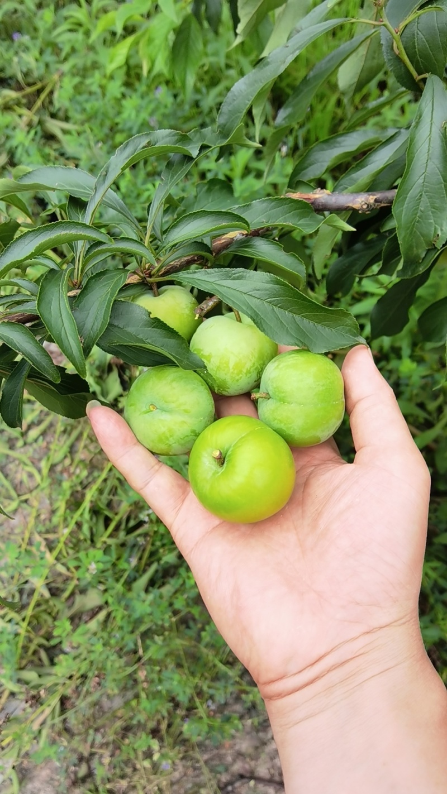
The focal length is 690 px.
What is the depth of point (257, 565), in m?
0.29
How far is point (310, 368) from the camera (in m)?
0.28
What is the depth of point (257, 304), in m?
0.27
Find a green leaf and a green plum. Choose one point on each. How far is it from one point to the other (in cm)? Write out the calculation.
Green leaf: at (278, 309), depth ≈ 26.5 cm
Green plum: at (241, 470), depth ≈ 26.1 cm
Offset across the image ≈ 6.3 cm
Depth offset = 26.5 − 26.1 = 0.4 cm
Total distance = √(offset across the image² + depth offset²) = √(6.3² + 0.4²) = 6.3 cm
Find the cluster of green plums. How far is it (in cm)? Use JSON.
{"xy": [234, 443], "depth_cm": 27.0}
